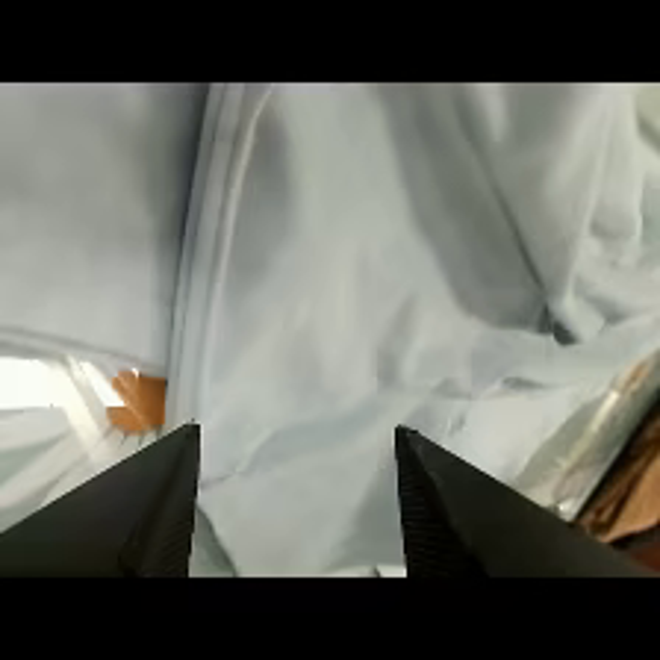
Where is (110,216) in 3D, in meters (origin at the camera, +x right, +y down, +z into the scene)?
(-0.055, -0.035, 0.198)

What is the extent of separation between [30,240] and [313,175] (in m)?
0.102

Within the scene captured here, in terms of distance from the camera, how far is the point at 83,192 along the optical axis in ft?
0.620

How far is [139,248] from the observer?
21.1 cm

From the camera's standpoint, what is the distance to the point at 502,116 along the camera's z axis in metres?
0.303

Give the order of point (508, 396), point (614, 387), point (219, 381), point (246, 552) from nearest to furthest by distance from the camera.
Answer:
point (219, 381), point (246, 552), point (508, 396), point (614, 387)

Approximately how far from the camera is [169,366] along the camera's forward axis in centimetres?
24.4

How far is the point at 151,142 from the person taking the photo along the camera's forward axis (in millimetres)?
196

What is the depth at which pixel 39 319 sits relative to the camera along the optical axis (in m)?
0.198

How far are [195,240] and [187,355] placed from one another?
0.145 feet

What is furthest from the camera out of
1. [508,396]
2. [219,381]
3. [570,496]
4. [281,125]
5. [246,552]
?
[570,496]

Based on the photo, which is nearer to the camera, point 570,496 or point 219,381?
point 219,381

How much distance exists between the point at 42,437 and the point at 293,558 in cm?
20.7

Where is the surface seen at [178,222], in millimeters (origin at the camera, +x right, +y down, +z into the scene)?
(-39, -36, 216)

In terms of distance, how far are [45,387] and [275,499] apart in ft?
0.523

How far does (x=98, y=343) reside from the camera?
0.218 meters

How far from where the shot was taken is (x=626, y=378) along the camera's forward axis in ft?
2.307

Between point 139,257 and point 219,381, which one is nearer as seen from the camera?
point 139,257

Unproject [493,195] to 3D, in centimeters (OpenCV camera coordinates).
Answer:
(8.8, -6.9, 33.4)

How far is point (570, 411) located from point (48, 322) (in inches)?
20.32

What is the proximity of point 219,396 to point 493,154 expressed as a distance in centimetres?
16.2

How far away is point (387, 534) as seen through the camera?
18.44 inches

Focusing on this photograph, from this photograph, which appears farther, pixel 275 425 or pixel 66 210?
pixel 275 425
